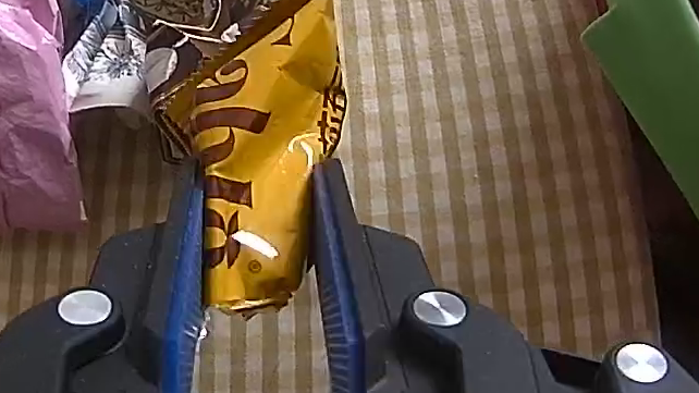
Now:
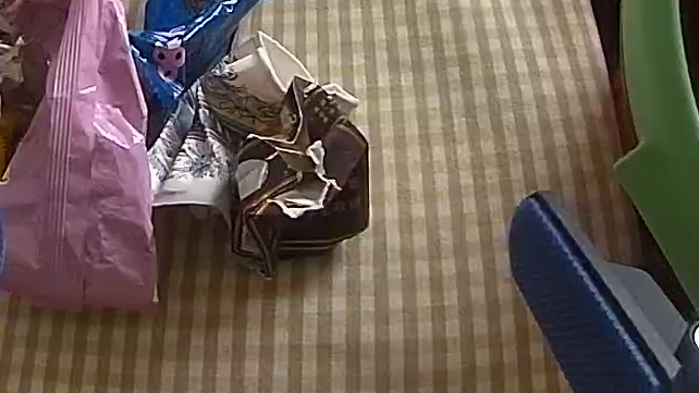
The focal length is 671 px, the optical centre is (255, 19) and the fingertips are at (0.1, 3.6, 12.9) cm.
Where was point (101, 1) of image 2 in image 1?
out of view
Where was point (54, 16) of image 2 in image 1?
out of view
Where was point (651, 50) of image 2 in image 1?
out of view
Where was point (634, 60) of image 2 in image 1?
out of view
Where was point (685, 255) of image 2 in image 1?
[673, 140]
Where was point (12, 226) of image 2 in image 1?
out of view
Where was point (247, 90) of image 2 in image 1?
out of view
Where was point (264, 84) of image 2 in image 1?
out of view
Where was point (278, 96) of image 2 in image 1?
out of view
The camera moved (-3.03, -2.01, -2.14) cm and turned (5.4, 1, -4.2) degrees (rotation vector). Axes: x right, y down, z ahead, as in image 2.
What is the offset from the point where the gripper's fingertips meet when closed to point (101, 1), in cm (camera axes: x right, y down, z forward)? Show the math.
Same point in image 1: out of view, so can't triangulate
Depth by eye ≈ 23.4 cm
Right of the camera = (x - centre x) × depth / focal length = (101 - 255) × 23.4 / 671 = -5.4 cm
Down from the camera = (y - centre y) × depth / focal length = (1 - 19) × 23.4 / 671 = -0.6 cm
From the fingertips = (right, down, depth) - fingertips = (-5.4, -0.6, 23.4) - (0.1, 3.6, 12.9) = (-5.5, -4.2, 10.5) cm
Between the fingers? no
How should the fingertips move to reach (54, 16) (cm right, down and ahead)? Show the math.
Same point in image 1: out of view, so can't triangulate
Depth by eye ≈ 25.1 cm
Right of the camera ≈ -7.7 cm
Down from the camera ≈ -0.1 cm
From the fingertips = (right, down, depth) - fingertips = (-7.7, -0.1, 25.1) - (0.1, 3.6, 12.9) = (-7.8, -3.7, 12.2) cm
Between the fingers? no
